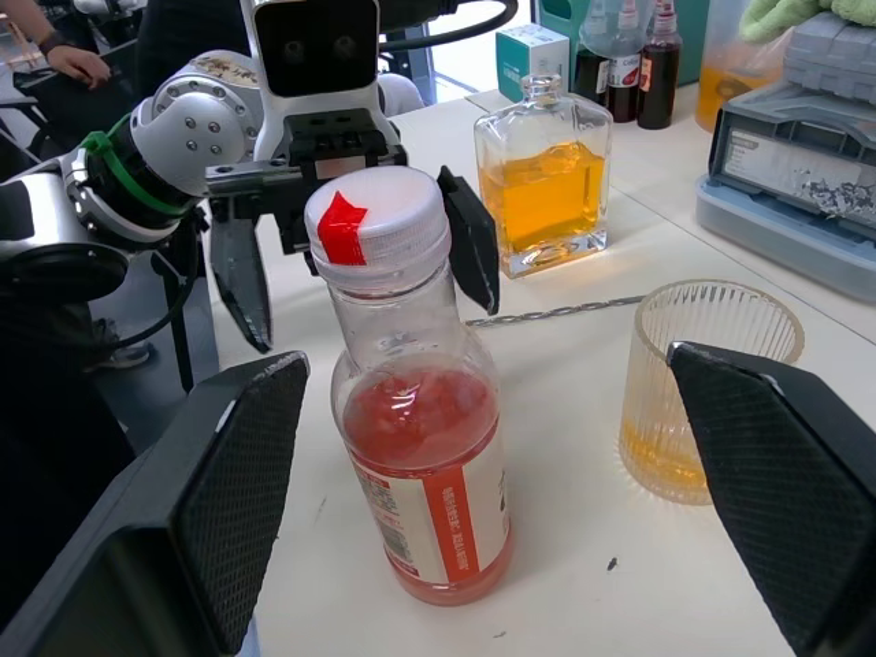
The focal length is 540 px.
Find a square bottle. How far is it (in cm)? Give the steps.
Pixel: (544, 185)
Edges: (536, 70), (558, 263)
Size in pixels = sqrt((558 - 536)**2 + (263 - 70)**2) = 194 px
Real size ~ 14.4 cm
Depth = focal length * real size / size in pixels = 540 * 14.4 / 194 = 40.1 cm
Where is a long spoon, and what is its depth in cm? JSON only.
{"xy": [570, 312], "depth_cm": 39.1}
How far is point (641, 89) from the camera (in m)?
0.583
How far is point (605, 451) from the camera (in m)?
0.300
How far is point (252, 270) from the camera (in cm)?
17.2
